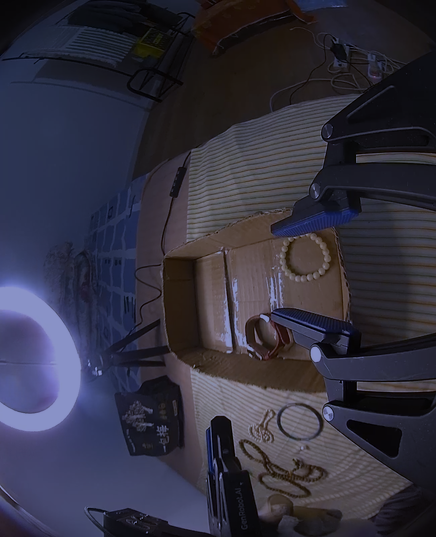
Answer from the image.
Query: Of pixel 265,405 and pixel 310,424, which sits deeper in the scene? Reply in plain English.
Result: Pixel 265,405 lies farther out.
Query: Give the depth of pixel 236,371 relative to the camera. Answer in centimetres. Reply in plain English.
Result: It's roughly 24.1 centimetres from the lens.
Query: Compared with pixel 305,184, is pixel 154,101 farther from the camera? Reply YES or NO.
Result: YES.
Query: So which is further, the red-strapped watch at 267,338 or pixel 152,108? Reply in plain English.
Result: That's pixel 152,108.
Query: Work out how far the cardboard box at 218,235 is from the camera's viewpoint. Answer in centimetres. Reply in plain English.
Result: I'd estimate 25.5 centimetres.
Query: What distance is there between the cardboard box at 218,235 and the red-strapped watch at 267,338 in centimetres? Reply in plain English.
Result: Estimated: 14.8 centimetres.
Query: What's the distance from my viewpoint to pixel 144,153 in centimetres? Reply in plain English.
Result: That's 140.4 centimetres.
